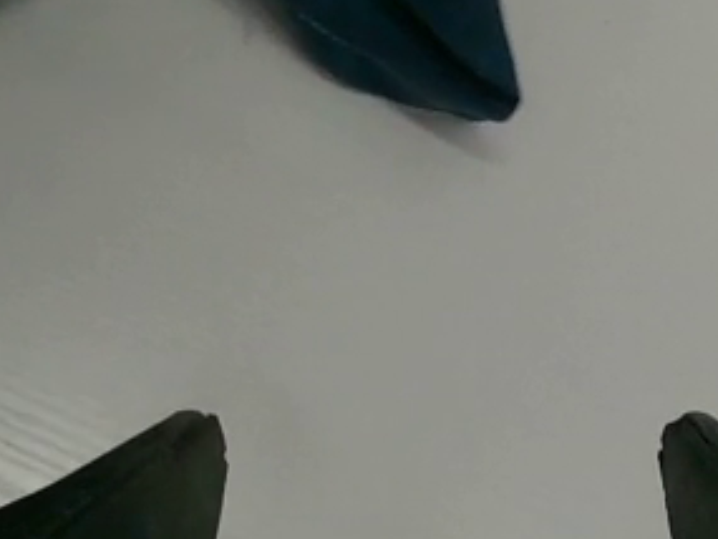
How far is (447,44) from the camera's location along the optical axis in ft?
1.093

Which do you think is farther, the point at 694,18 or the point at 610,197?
the point at 694,18

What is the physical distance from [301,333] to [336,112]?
88 millimetres

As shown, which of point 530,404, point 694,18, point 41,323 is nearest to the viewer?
point 41,323

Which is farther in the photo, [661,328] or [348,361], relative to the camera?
[661,328]

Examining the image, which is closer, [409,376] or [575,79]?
[409,376]

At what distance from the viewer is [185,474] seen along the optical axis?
138 mm

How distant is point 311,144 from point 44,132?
0.296 feet

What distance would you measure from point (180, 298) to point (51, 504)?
23.1 cm

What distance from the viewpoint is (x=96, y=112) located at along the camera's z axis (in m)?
0.354

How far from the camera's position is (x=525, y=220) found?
1.244ft

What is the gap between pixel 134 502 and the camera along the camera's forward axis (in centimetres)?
11.8

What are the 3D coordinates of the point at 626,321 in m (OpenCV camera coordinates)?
(0.103, 0.020, 0.373)

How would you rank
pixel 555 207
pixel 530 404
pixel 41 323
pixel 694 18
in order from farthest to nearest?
pixel 694 18, pixel 555 207, pixel 530 404, pixel 41 323

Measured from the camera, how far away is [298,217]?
1.176ft

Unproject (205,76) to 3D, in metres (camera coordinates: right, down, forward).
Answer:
(-0.054, -0.069, 0.368)

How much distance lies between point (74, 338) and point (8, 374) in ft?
0.072

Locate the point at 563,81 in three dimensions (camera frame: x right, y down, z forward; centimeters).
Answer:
(8.5, -7.8, 40.5)

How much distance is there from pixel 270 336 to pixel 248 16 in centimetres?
12.4

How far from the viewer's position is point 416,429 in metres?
0.342

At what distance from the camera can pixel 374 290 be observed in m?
0.355

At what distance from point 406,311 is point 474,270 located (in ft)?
0.104

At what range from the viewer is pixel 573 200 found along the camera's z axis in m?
0.387
